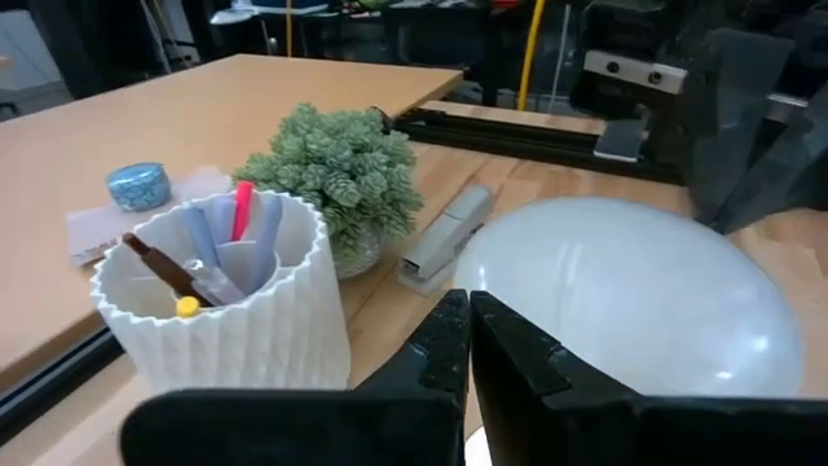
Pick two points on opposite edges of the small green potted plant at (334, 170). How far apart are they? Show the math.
Actual size: about 13.1 cm
Edge pixels: (282, 121), (404, 235)
Size in pixels = sqrt((404 - 282)^2 + (235 - 121)^2) = 167 px
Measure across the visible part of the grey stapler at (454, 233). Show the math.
Actual size: about 11.7 cm
Edge pixels: (407, 285), (491, 195)
Size in pixels = sqrt((491 - 407)^2 + (285 - 195)^2) = 123 px
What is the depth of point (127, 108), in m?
0.83
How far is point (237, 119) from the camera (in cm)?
74.2
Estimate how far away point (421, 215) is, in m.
0.46
